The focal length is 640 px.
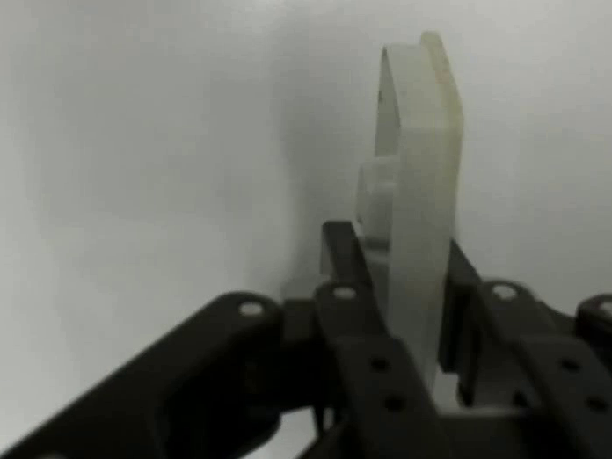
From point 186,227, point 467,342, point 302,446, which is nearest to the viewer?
point 467,342

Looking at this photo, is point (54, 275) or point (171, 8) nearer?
point (171, 8)

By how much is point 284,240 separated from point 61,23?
3.64 inches

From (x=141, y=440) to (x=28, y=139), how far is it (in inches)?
5.50

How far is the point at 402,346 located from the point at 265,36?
11.0 cm

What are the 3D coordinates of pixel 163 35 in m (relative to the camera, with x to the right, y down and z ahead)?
(-0.041, -0.056, 0.184)

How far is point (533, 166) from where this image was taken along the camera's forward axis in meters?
0.188

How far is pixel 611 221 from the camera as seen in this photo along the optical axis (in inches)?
7.53

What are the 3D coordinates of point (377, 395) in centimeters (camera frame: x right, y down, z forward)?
(1.0, 2.3, 9.1)

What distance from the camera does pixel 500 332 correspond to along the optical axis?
0.116 m

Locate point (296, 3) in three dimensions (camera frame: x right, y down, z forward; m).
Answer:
(-0.003, -0.063, 0.178)

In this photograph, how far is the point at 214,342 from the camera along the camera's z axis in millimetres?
108

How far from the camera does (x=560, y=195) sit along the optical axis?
0.624ft

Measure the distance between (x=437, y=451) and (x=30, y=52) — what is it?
0.550 ft

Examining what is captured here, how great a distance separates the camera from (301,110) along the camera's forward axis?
0.188 metres

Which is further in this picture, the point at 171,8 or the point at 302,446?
the point at 302,446

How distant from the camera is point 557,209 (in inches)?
7.54

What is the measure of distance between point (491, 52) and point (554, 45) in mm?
16

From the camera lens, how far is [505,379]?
0.110 meters

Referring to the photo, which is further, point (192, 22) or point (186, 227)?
point (186, 227)

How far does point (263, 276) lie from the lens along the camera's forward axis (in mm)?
206

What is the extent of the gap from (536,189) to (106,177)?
0.129 m

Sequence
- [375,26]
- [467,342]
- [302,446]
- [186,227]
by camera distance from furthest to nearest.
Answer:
[302,446] > [186,227] > [375,26] > [467,342]
